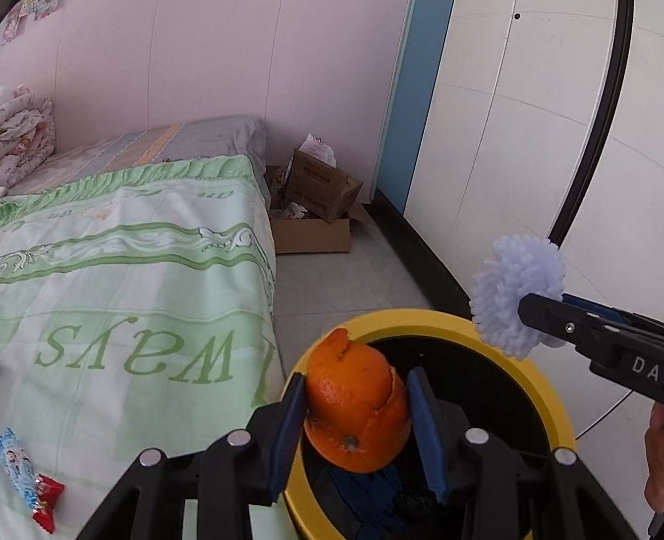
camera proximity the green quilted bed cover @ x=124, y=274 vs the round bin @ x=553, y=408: The round bin
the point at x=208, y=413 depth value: 192mm
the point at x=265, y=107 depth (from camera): 1298mm
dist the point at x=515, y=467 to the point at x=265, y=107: 1546mm
